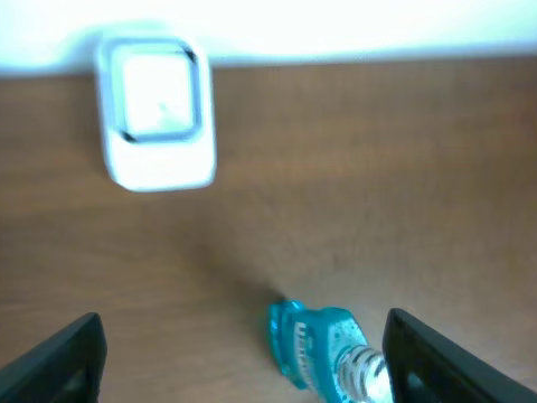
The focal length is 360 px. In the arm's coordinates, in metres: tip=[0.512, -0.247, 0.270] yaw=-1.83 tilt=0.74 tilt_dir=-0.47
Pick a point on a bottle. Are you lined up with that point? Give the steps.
Bottle: pixel (329, 362)
Going straight down, the gripper lands at: (189, 308)
Offset right in the picture ~ 0.087 m
Offset up in the picture ~ -0.031 m
Picture right, in the arm's axes = (cos(yaw), sin(yaw)) = (cos(-1.83), sin(-1.83)) = (-0.256, -0.967)
Picture up, in the arm's axes = (-sin(yaw), cos(yaw)) = (0.967, -0.256)
Move = offset right * picture right + offset up * picture up = 0.087 * (-0.256, -0.967) + (-0.031) * (0.967, -0.256) = (-0.052, -0.076) m
New position = tip + move = (0.512, -0.247) + (-0.052, -0.076) = (0.460, -0.323) m
Length of the move = sqrt((-0.052)**2 + (-0.076)**2) = 0.092 m
Lined up (within 0.02 m)? 0.092 >= 0.02, so no
